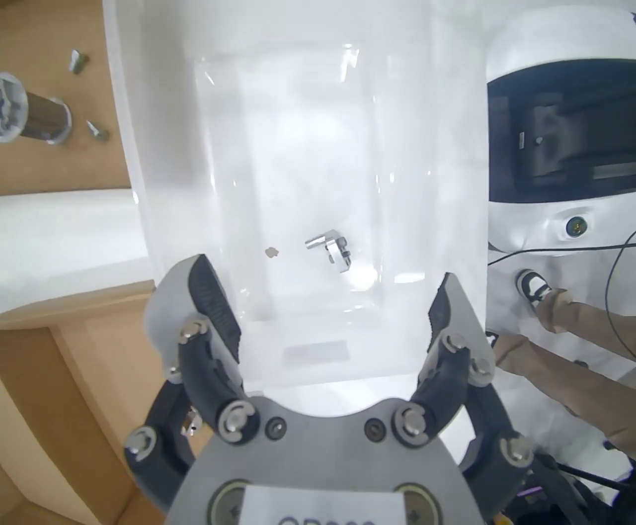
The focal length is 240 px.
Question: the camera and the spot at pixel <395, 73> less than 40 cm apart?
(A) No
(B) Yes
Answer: B

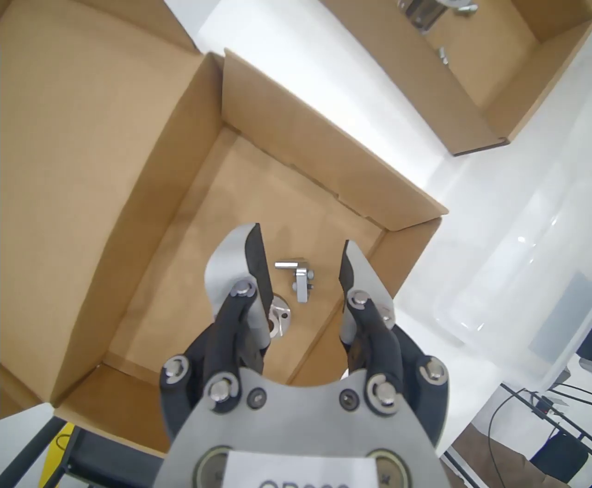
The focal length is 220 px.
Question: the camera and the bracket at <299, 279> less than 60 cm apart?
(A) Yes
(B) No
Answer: A

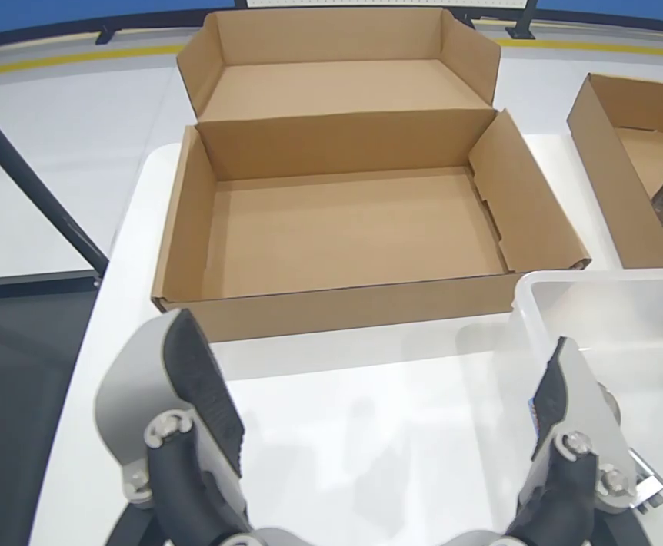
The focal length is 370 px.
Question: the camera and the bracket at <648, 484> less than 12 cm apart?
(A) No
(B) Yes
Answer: A

